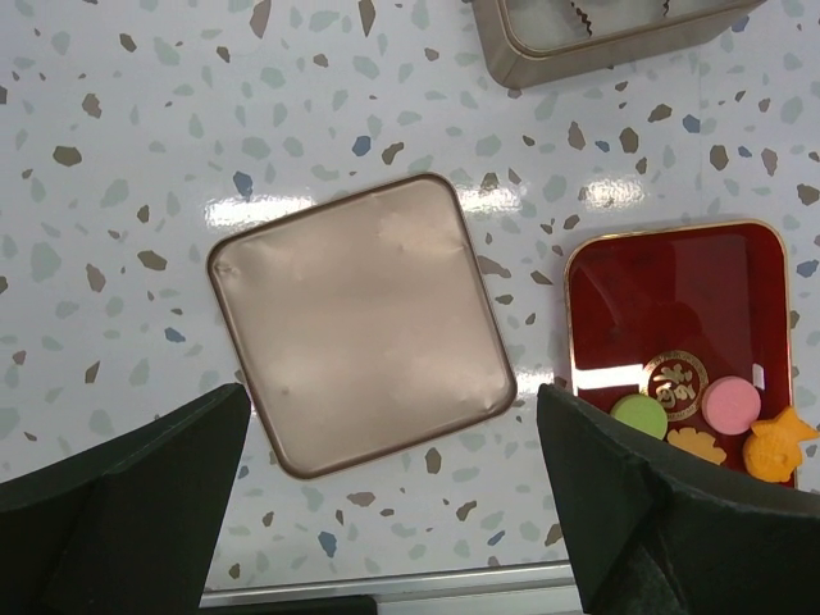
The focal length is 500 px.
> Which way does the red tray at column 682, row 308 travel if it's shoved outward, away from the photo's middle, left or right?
right
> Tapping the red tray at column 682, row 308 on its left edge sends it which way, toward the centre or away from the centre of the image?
away from the centre
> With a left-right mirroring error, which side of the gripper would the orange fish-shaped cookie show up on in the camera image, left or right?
left
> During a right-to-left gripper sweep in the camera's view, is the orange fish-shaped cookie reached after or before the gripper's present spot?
before
